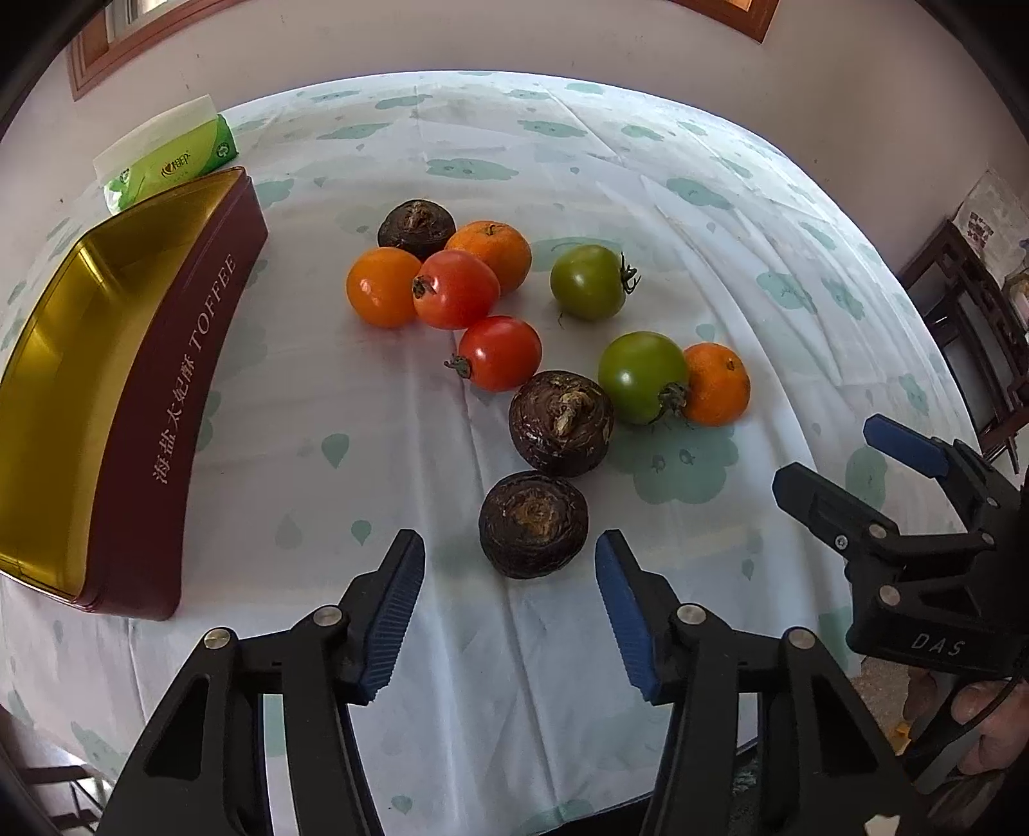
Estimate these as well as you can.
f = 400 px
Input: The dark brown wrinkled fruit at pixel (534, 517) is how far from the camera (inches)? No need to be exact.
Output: approximately 5 inches
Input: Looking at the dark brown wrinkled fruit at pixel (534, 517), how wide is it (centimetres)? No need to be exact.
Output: approximately 3 centimetres
